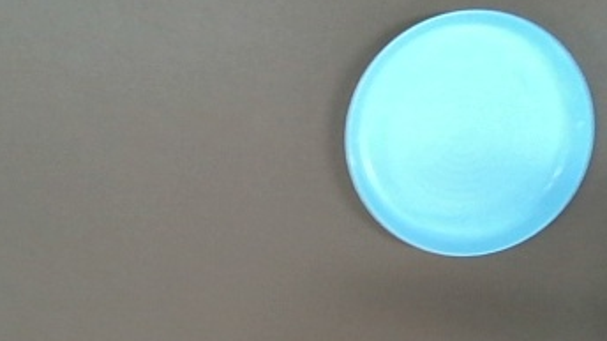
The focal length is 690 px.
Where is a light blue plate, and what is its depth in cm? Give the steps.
Pixel: (470, 119)
Opposite edges: (346, 133), (593, 133)
Apparent size = 593 - 346 = 247 px
Physical size: about 18.7 cm
Depth = focal length * physical size / apparent size = 690 * 18.7 / 247 = 52.2 cm
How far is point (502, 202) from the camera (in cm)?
54.4
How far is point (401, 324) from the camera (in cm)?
58.0
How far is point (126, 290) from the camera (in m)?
0.58
